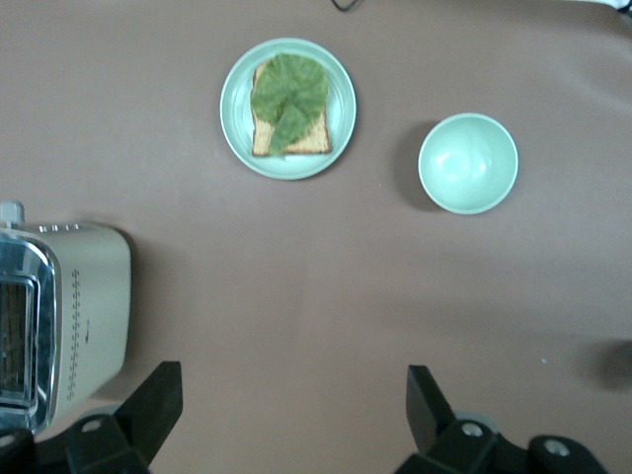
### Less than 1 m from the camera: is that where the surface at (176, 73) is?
Yes.

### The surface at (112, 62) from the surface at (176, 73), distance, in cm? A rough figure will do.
The distance is about 10 cm.

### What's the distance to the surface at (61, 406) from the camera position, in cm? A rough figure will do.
Somewhere near 47 cm.

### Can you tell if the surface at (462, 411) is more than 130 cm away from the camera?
No.

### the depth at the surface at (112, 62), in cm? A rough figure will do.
I'd estimate 58 cm.

